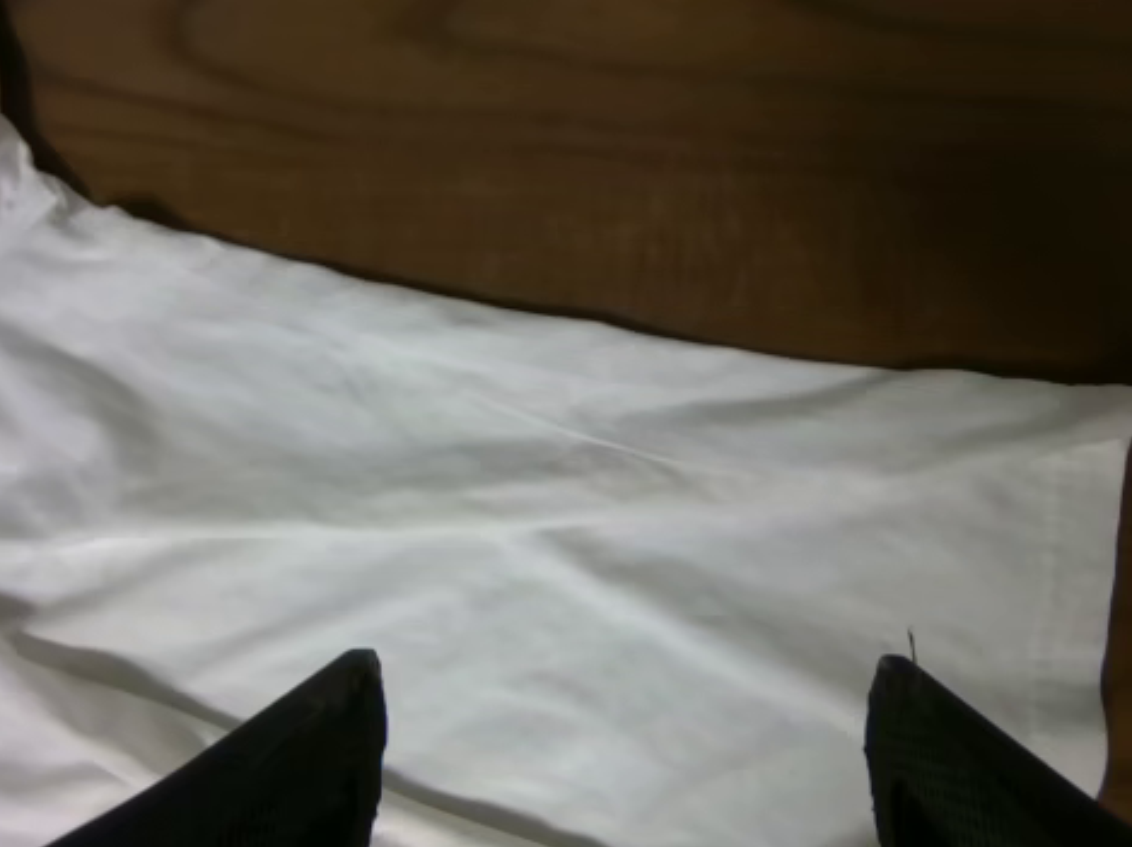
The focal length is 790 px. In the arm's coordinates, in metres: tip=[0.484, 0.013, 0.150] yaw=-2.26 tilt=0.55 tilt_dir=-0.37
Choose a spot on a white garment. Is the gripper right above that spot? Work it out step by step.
White garment: at (235, 464)
Going straight down, the gripper lands at: (723, 584)
Gap right in the image ≈ -0.178 m
Gap up in the image ≈ 0.039 m
Image right, in the arm's axes = (cos(yaw), sin(yaw)) = (cos(-2.26), sin(-2.26)) = (-0.636, -0.772)
Image up, in the arm's axes = (-sin(yaw), cos(yaw)) = (0.772, -0.636)
Move = gap right · image right + gap up · image up = -0.178 · (-0.636, -0.772) + 0.039 · (0.772, -0.636) = (0.143, 0.113) m
Goal = tip + move = (0.484, 0.013) + (0.143, 0.113) = (0.627, 0.126) m
Distance to move = √(0.143² + 0.113²) = 0.182 m
Lined up (within 0.02 m)? 0.182 ≥ 0.02, so no
